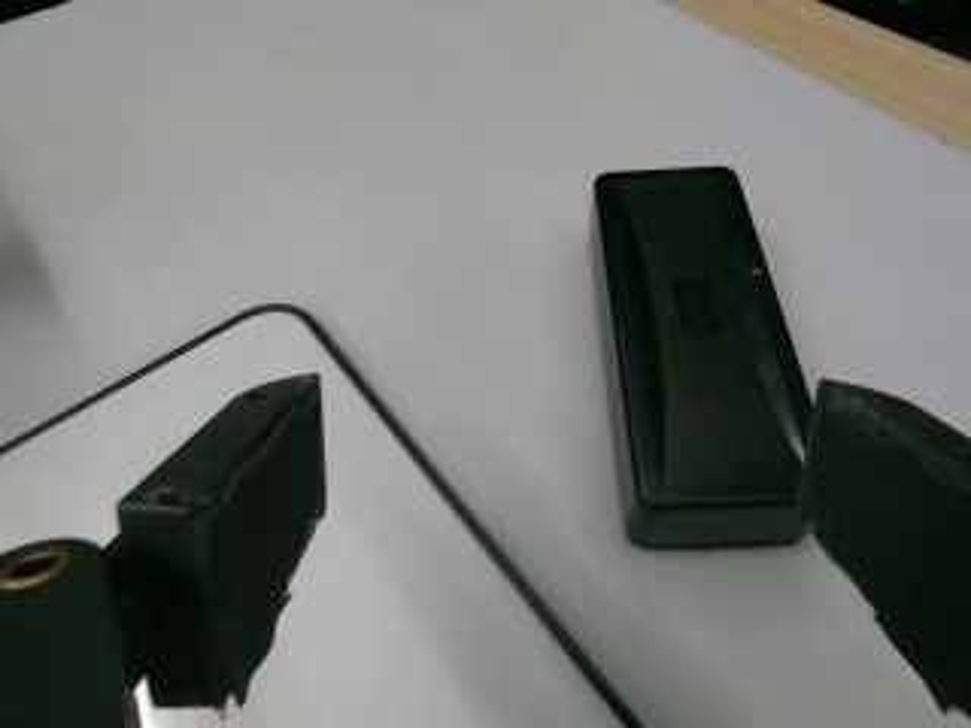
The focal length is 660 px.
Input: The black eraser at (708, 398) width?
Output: 4.9 cm
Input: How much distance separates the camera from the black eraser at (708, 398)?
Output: 17.2 cm
